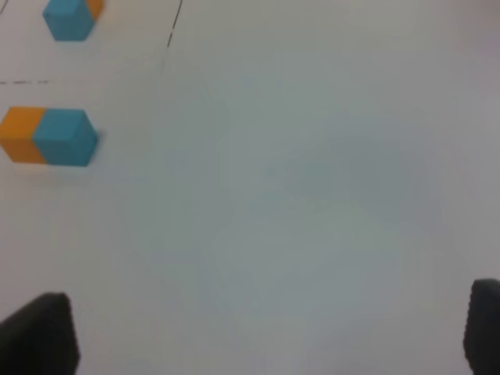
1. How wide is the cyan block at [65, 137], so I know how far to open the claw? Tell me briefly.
It measures about 2.3 inches.
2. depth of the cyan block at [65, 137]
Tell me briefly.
The camera is 17.4 inches from the cyan block at [65, 137].
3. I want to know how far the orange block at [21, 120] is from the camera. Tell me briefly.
Roughly 18.0 inches from the viewpoint.
